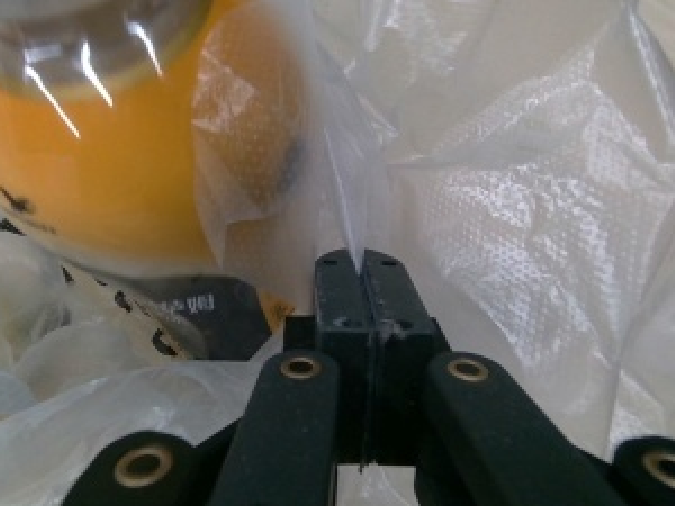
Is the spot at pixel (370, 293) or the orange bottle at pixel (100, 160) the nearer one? Of the spot at pixel (370, 293) and the orange bottle at pixel (100, 160), the lower depth value goes to the orange bottle at pixel (100, 160).
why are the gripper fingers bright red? They're black, not red.
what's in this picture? A black gripper with its jaws together at crinkled clear plastic, next to a shiny yellow-orange container with a dark label area.
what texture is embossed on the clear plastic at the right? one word dotted
